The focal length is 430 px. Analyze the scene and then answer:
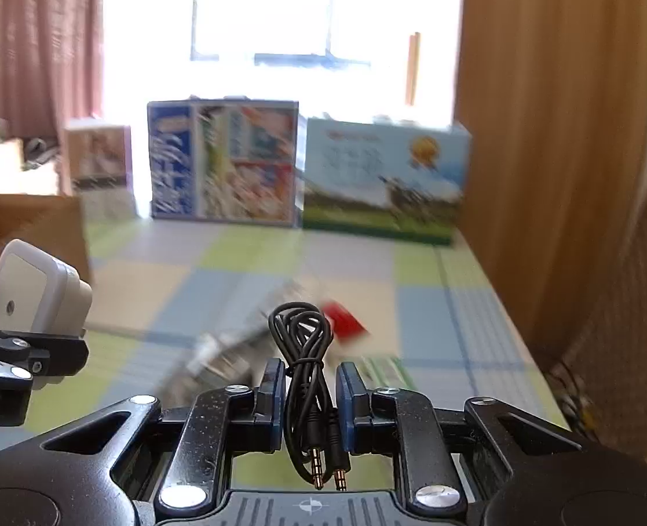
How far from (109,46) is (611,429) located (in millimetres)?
2014

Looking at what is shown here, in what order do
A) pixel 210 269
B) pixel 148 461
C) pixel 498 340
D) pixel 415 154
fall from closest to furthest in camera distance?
pixel 148 461 < pixel 498 340 < pixel 210 269 < pixel 415 154

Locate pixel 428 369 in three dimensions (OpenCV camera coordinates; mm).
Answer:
(112, 113, 442)

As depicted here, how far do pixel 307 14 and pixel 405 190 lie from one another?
4.777 ft

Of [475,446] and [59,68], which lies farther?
[59,68]

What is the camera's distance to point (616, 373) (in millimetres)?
737

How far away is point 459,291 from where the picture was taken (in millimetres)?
599

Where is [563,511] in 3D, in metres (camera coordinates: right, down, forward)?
(0.035, 0.036, 0.048)

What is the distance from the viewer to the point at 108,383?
382mm

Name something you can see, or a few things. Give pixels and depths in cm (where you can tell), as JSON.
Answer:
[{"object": "coiled black audio cable", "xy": [303, 365]}, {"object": "bench", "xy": [474, 307], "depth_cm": 55.9}, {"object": "crumpled foil bag", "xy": [225, 354], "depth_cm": 37.3}, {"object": "open cardboard box", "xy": [22, 220]}]

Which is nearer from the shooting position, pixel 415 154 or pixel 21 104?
pixel 415 154

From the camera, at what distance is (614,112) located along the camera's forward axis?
74.3cm

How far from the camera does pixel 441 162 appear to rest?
67.1 centimetres

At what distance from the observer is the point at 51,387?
1.180ft

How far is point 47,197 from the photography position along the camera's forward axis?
19.29 inches

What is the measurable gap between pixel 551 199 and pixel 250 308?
2.245ft

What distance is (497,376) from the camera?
0.43 meters

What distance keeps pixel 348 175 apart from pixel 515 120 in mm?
371
